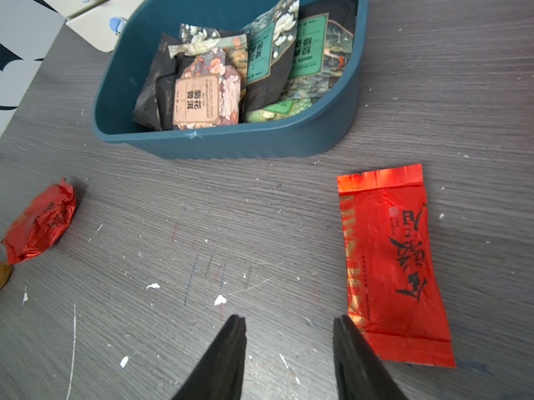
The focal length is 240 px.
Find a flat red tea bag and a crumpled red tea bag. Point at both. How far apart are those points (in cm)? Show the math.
Flat red tea bag: at (391, 270), depth ~ 14.1 cm
Crumpled red tea bag: at (40, 223), depth ~ 26.8 cm
Gap across the image ~ 34.8 cm
Depth gap = 26.8 - 14.1 = 12.7 cm
Straight-line distance = sqrt(gap across the image**2 + depth gap**2) = sqrt(34.8**2 + 12.7**2) = 37.0 cm
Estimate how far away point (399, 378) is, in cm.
13.4
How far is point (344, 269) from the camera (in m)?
0.162
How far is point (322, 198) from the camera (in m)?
0.183
